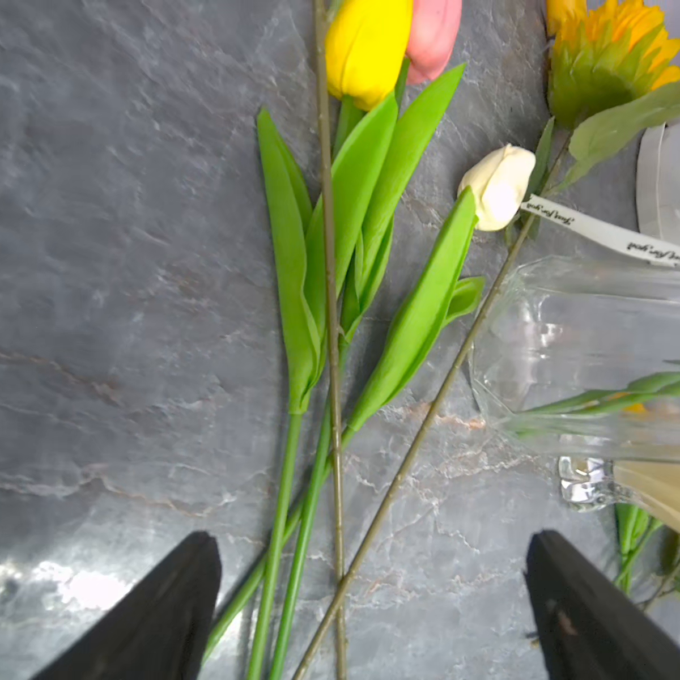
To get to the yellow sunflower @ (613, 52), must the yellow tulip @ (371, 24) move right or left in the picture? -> right
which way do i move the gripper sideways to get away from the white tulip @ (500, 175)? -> left
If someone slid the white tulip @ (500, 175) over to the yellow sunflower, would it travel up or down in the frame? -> up
